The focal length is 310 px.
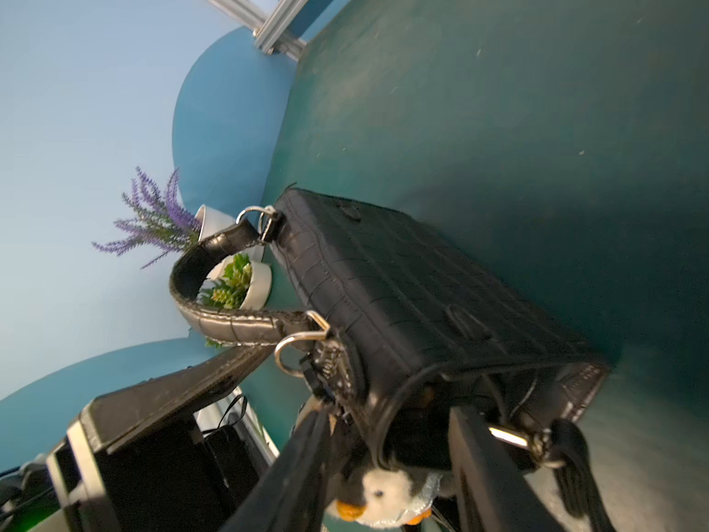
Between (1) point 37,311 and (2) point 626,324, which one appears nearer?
(2) point 626,324

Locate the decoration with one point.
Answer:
(383,495)

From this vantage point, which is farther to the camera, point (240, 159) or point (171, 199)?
point (240, 159)

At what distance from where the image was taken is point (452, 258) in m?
0.217

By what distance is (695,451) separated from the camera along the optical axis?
4.98 inches

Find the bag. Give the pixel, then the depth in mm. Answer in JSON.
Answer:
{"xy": [400, 289], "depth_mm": 144}

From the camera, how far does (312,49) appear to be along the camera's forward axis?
70.7 cm

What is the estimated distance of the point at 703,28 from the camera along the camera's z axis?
15.5 cm

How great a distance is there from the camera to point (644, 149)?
6.48 inches

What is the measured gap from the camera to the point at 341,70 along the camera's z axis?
543 millimetres

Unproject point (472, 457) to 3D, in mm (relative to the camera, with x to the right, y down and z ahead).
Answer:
(26, 39, 67)

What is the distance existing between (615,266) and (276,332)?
0.608ft

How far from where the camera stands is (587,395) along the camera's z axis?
0.516ft

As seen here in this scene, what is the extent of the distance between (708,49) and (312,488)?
0.270 meters

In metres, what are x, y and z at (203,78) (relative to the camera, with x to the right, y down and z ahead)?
(-0.334, -0.391, 0.721)

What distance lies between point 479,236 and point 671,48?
0.491 ft

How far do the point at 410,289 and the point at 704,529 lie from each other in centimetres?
15.6

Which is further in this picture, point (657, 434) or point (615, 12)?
point (615, 12)

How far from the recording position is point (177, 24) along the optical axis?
0.684 metres
